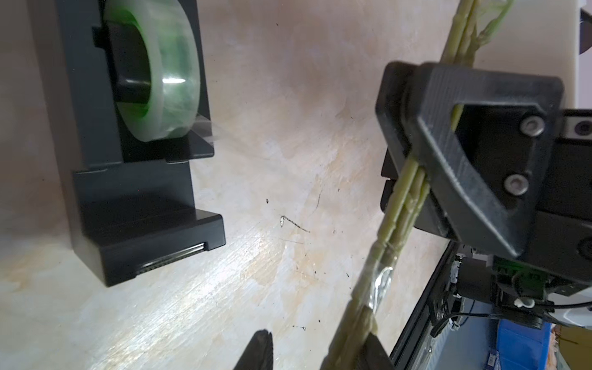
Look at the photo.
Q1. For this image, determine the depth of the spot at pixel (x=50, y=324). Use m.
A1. 0.127 metres

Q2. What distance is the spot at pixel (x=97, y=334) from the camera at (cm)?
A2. 13.9 centimetres

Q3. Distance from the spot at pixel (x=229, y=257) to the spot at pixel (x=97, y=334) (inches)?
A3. 2.9 inches

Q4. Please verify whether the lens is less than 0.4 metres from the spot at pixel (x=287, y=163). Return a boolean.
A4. true

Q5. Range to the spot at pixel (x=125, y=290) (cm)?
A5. 14.6 centimetres

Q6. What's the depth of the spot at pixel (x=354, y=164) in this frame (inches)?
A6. 11.0 inches

